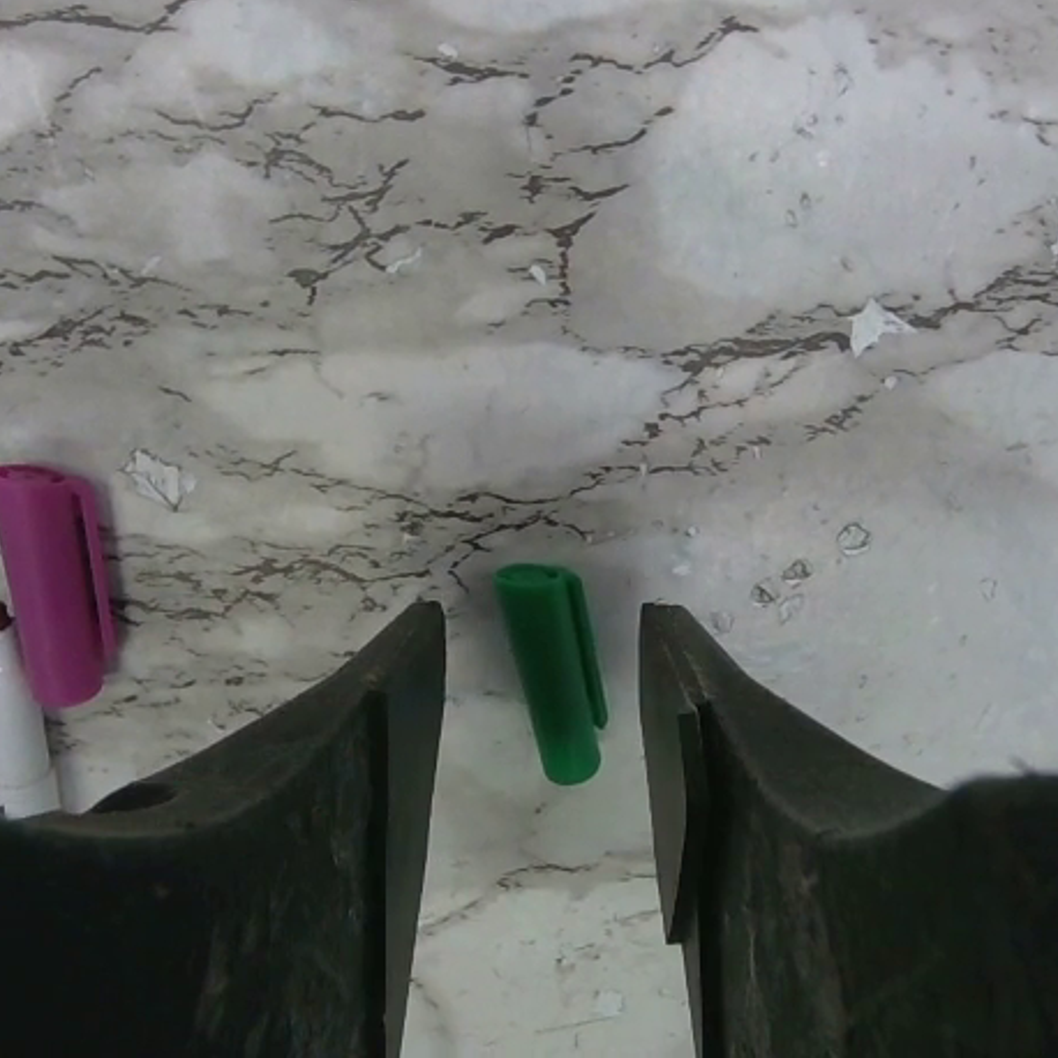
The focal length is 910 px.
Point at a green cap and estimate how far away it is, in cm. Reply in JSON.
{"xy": [541, 597], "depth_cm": 15.3}
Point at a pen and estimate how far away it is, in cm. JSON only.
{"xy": [12, 717], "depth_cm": 15.6}
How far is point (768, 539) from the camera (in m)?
0.162
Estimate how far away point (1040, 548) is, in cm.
16.6
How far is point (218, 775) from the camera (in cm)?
7.9
